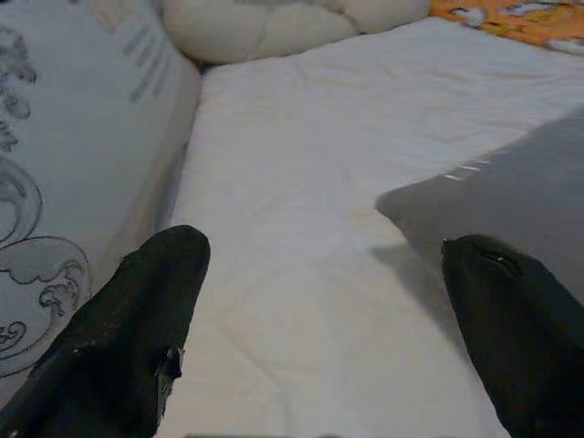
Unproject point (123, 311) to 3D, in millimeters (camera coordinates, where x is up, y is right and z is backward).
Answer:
(-15, -29, -63)

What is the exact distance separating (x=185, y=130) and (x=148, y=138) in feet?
0.569

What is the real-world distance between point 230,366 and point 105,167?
230mm

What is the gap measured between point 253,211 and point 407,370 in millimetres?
269

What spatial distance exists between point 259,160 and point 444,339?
1.253ft

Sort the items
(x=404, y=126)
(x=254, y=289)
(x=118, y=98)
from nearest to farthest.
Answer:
(x=254, y=289) → (x=118, y=98) → (x=404, y=126)

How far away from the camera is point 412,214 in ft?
0.957

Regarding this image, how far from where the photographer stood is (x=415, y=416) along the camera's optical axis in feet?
0.809

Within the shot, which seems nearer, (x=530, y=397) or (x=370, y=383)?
(x=530, y=397)

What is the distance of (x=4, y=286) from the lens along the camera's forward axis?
224 millimetres

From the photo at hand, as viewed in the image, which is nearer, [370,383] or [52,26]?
[370,383]

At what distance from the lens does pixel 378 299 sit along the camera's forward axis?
326 millimetres

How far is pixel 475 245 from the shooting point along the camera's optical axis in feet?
0.286

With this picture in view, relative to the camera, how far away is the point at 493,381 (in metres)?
0.079

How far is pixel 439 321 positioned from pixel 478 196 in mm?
107

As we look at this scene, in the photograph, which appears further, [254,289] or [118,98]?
[118,98]

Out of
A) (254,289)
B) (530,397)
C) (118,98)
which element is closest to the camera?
(530,397)

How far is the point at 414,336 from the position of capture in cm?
29.3

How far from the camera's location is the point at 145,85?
0.560 metres

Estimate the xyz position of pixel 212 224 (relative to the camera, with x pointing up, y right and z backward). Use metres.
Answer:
(-0.003, -0.105, -0.461)

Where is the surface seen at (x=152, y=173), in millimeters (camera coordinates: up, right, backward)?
(60, -178, -457)

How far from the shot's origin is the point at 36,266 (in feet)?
0.808

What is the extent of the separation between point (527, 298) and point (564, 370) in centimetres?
1.3
